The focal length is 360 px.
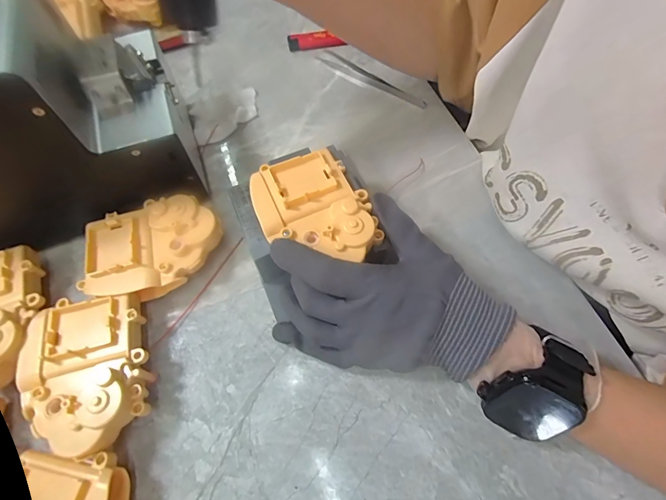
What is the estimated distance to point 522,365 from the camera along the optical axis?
210 mm

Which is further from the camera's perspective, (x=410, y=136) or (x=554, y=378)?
(x=410, y=136)

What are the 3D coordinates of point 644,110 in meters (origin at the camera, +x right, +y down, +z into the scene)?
(0.161, -0.072, 0.189)

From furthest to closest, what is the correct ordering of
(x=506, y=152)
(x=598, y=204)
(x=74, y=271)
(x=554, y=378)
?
1. (x=74, y=271)
2. (x=506, y=152)
3. (x=598, y=204)
4. (x=554, y=378)

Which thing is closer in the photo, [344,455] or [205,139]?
[344,455]

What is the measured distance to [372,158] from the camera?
1.108ft

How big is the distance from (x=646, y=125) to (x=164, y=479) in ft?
1.12

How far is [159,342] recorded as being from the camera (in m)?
0.26

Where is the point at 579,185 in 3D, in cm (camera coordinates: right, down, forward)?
(16.0, -4.2, 23.7)

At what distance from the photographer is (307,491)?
22.4 centimetres

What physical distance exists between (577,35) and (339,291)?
0.638 feet

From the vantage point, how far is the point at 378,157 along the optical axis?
0.34 metres

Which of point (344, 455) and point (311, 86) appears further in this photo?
point (311, 86)

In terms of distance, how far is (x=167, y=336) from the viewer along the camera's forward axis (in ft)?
0.87

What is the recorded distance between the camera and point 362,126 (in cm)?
35.4

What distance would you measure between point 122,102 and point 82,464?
0.23 m

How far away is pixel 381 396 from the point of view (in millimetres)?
249

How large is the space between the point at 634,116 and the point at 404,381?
20.4 centimetres

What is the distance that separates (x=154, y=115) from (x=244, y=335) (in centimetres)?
17.0

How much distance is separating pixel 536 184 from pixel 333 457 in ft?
0.76

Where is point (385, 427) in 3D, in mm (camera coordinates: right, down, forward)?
(35, 116, 241)

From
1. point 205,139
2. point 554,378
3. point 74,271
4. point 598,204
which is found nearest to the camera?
point 554,378

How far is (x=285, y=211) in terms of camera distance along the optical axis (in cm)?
24.6
